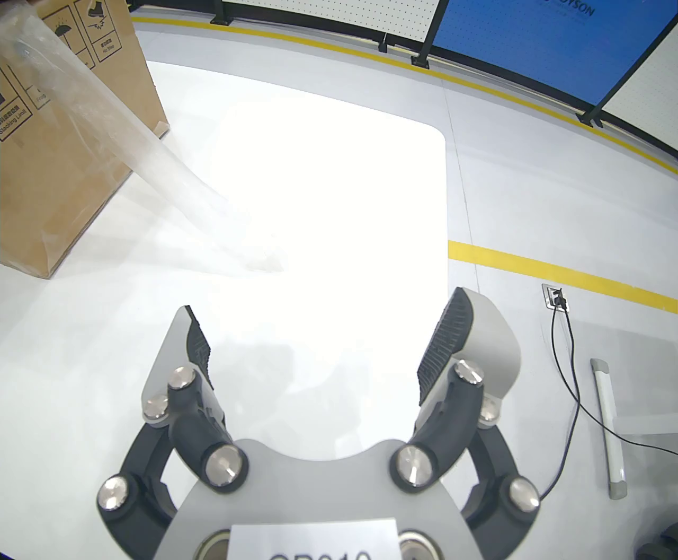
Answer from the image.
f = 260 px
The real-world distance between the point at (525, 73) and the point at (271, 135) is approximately 97.0 in.
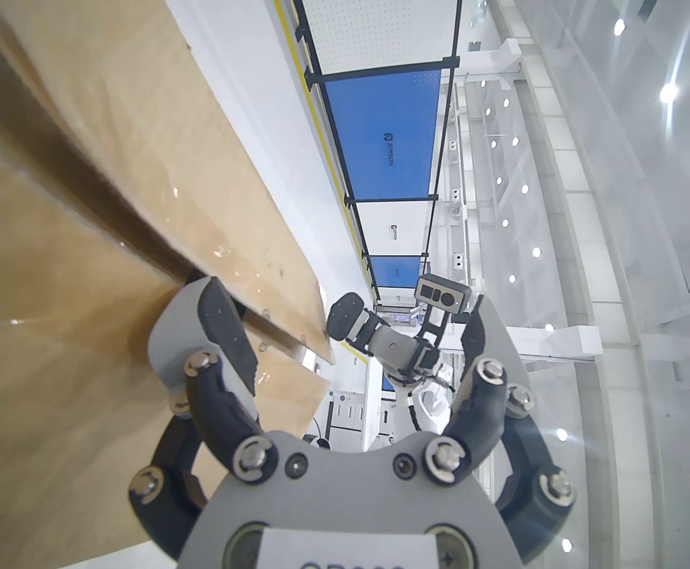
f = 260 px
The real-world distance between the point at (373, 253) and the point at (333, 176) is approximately 71.1 in.
